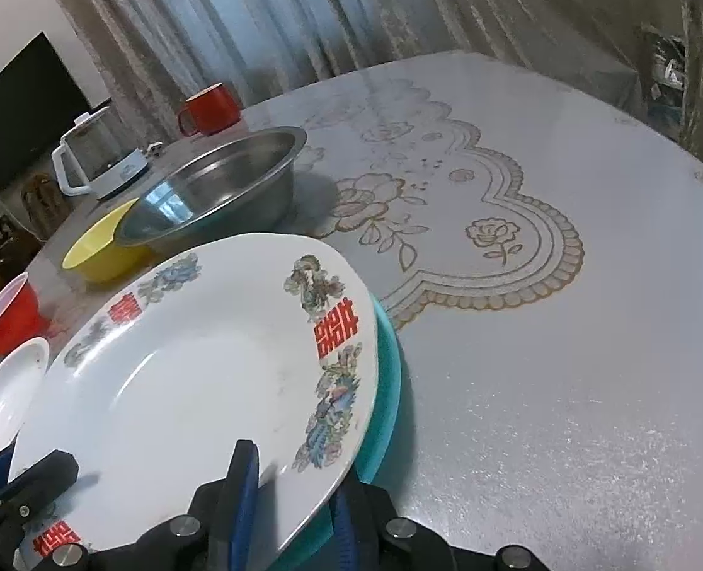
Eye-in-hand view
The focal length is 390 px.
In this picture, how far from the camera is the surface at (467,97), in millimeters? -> 423 mm.
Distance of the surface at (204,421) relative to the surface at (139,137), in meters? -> 2.049 m.
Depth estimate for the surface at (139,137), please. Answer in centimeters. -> 170.9 cm.
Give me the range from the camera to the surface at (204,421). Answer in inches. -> 6.0 in.
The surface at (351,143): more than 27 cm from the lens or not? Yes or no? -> Yes.
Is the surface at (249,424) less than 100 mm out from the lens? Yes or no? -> No.
